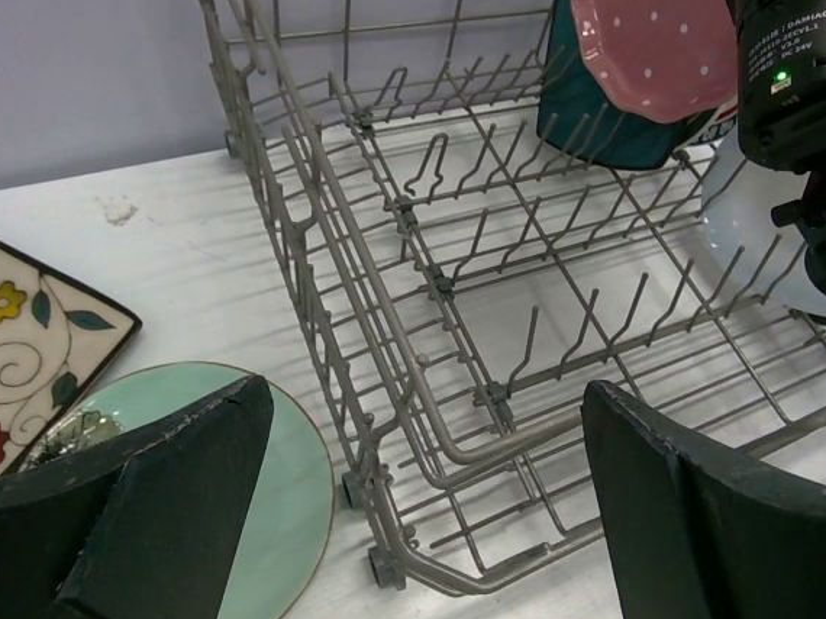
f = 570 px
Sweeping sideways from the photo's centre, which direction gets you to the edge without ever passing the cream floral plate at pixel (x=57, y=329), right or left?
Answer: Right
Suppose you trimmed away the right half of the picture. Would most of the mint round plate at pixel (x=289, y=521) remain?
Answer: Yes
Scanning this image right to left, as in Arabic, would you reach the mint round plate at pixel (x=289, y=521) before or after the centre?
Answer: After
